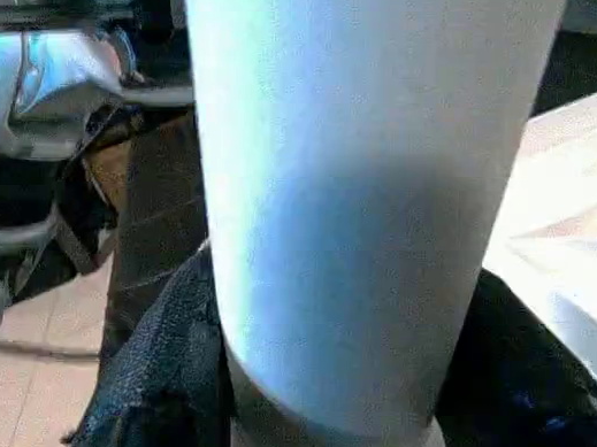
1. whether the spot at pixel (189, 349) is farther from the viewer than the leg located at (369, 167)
yep
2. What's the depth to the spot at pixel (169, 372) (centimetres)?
6.5 cm
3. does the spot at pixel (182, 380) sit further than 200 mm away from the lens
nope
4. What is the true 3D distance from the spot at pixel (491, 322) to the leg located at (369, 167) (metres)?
0.044 m
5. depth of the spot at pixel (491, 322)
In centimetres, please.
7.6 cm
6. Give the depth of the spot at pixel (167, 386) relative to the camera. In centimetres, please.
6.3 cm
